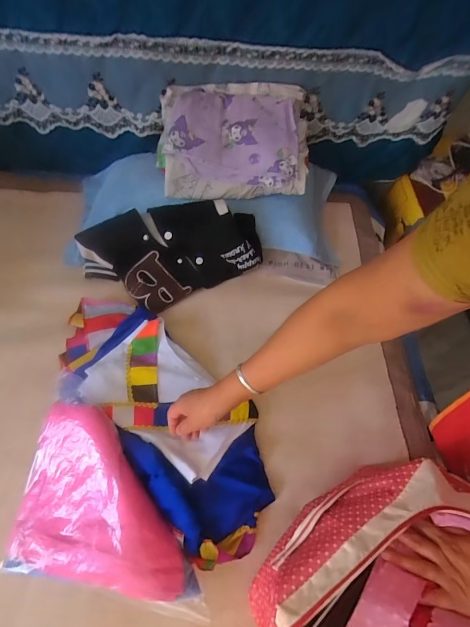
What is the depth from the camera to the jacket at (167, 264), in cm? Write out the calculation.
Edges: (102, 278), (250, 214)
Physical size across the line of sight ≈ 35.7 cm
Size in pixels = √((250 − 102)² + (278 − 214)²) = 161 px
Focal length ≈ 330 px
Depth = focal length × physical size ÷ size in pixels = 330 × 35.7 ÷ 161 = 73.2 cm
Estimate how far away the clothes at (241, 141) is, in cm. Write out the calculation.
Edges: (156, 149), (307, 149)
Physical size across the line of sight ≈ 33.8 cm
Size in pixels = 307 − 156 = 151 px
Depth = focal length × physical size ÷ size in pixels = 330 × 33.8 ÷ 151 = 73.9 cm
